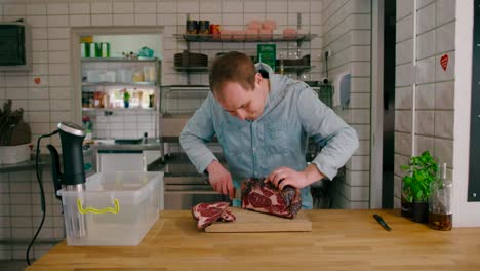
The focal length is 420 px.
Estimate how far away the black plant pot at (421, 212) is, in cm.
147.7
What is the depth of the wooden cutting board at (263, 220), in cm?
138.3
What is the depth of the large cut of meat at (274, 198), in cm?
148.6
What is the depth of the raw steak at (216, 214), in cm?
141.7
